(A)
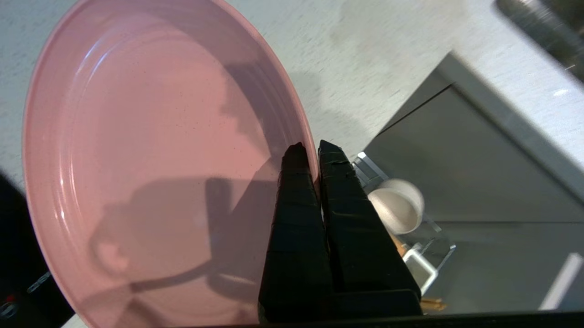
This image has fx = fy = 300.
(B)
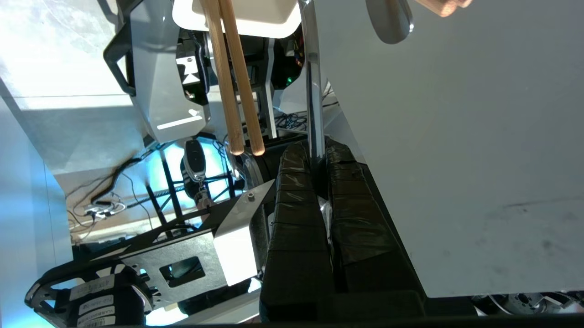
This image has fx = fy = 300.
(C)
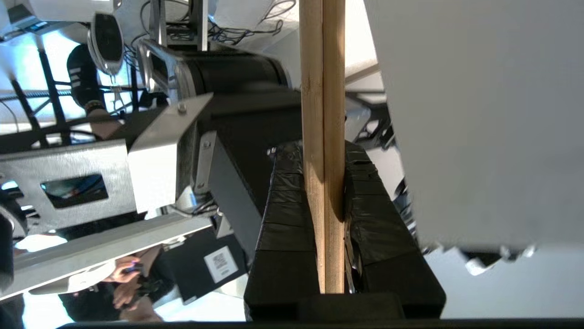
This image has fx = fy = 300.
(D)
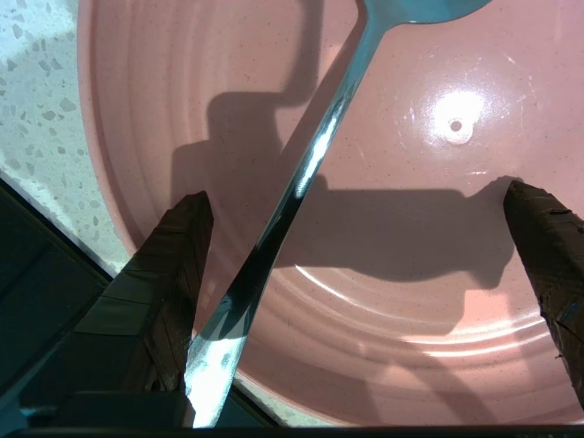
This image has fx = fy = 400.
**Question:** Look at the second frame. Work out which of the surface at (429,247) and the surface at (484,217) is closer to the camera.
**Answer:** The surface at (484,217), it seems.

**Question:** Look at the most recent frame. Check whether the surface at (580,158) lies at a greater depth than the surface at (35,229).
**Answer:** No.

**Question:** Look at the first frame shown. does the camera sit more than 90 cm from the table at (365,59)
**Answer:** No.

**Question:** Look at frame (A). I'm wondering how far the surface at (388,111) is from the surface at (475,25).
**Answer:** Around 20.0 cm, point to point.

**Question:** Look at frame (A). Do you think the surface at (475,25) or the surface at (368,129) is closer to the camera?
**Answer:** The surface at (368,129), by the look of it.

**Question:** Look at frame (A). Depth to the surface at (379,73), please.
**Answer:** Somewhere near 38.1 cm.

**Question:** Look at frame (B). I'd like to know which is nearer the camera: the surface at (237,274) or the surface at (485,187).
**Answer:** I'd say the surface at (485,187).

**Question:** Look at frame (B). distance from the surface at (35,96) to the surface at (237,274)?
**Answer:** I get 86.4 cm.

